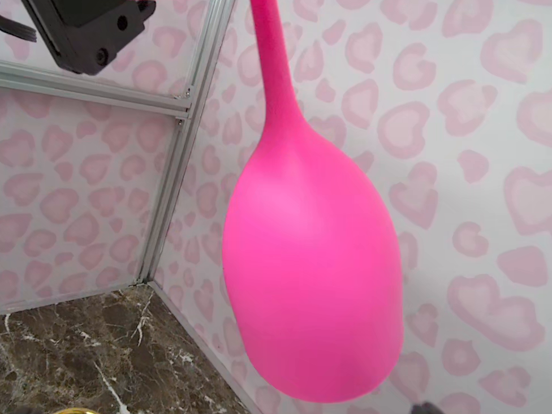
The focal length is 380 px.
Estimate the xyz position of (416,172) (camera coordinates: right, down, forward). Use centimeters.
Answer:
(18.4, -4.3, 54.5)

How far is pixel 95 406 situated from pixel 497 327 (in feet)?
1.85

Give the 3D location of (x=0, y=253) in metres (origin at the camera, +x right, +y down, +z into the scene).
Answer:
(-0.507, 0.081, 0.632)

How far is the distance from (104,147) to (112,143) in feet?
0.05

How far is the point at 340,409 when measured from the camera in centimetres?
61.1

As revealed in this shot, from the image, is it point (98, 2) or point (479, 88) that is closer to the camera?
point (98, 2)

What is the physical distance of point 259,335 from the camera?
161 millimetres

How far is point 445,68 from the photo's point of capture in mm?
523

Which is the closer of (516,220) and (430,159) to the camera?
(516,220)

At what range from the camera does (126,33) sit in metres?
0.19

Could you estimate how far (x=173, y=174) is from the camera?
0.81 meters

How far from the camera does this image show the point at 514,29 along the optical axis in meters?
0.48

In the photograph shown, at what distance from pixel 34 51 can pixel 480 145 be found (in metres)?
0.63

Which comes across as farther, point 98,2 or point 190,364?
point 190,364

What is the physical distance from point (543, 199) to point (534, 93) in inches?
4.41

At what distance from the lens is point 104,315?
714mm

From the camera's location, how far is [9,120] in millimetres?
551

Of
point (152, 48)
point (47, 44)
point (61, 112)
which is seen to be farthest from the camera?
point (152, 48)

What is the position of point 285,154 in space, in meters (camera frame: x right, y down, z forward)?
(0.002, -0.017, 0.131)

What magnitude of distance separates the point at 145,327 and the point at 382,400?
446 millimetres

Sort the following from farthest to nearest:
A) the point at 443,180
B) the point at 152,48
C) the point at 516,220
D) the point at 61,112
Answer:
the point at 152,48 → the point at 61,112 → the point at 443,180 → the point at 516,220

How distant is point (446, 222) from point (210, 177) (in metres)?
0.44

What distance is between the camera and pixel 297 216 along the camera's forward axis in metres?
0.13
